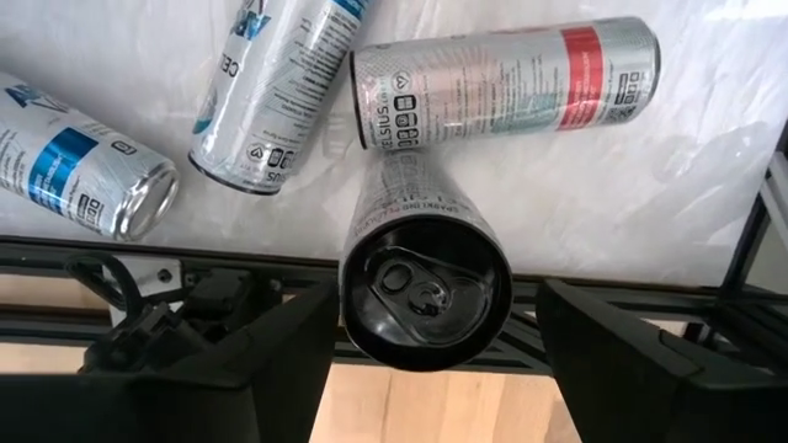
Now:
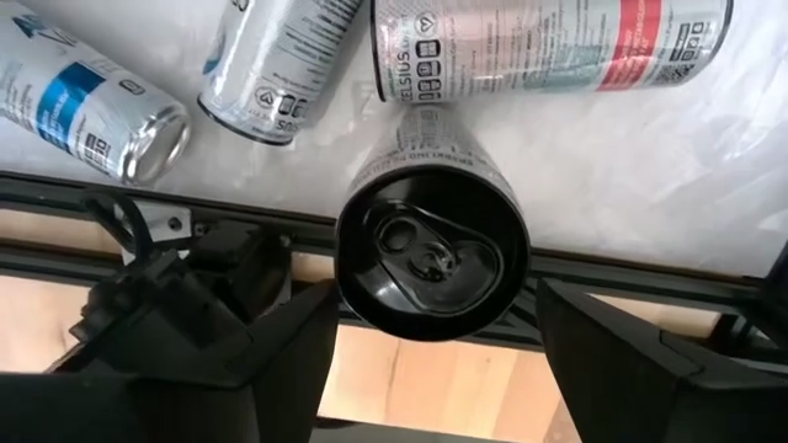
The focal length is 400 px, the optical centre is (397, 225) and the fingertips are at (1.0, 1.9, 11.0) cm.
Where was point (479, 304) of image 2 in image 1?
[471, 334]
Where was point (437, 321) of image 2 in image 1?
[434, 352]
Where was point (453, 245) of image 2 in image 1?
[446, 282]
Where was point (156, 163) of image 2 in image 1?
[147, 217]
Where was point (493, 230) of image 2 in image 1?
[479, 267]
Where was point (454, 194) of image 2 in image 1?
[444, 238]
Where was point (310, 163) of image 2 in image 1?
[296, 208]
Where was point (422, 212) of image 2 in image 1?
[417, 255]
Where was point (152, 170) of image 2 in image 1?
[142, 224]
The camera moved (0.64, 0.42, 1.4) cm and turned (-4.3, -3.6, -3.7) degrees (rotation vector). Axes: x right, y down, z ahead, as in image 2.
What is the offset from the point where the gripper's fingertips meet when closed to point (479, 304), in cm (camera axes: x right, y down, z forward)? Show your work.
Match in image 1: (471, 334)
Lens distortion: small, but there's too little parallax to triangulate reliably
Estimated depth ≈ 11.7 cm
Right of the camera = (x - centre x) * depth / focal length = (479 - 397) * 11.7 / 400 = 2.4 cm
Down from the camera = (y - centre y) * depth / focal length = (304 - 225) * 11.7 / 400 = 2.3 cm
Offset = (right, down, depth) - fingertips = (2.4, 2.3, 11.7) - (1.0, 1.9, 11.0) = (1.4, 0.4, 0.7) cm
Between the fingers? maybe
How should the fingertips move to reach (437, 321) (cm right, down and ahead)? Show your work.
Match in image 1: (434, 352)
Lens distortion: small
Corrected for the turn = (434, 352) rotated by (4.3, 3.6, 3.7) degrees = (451, 323)
Shift in x = 451 - 437 = 14 px
Pixels from centre = 451 - 397 = 54 px
Depth = (focal length * move right - pixels from centre * move ahead) / shift = (400 * 0.64 - 54 * 1.4) / 14 = (256 - 75.6) / 14 = 180.4 / 14 = 12.9 cm
Right of the camera = (x - centre x) * depth / focal length = (437 - 397) * 12.9 / 400 = 1.3 cm
Down from the camera = (y - centre y) * depth / focal length = (321 - 225) * 12.9 / 400 = 3.1 cm
Offset = (right, down, depth) - fingertips = (1.3, 3.1, 12.9) - (1.0, 1.9, 11.0) = (0.3, 1.2, 1.9) cm
Between the fingers? no
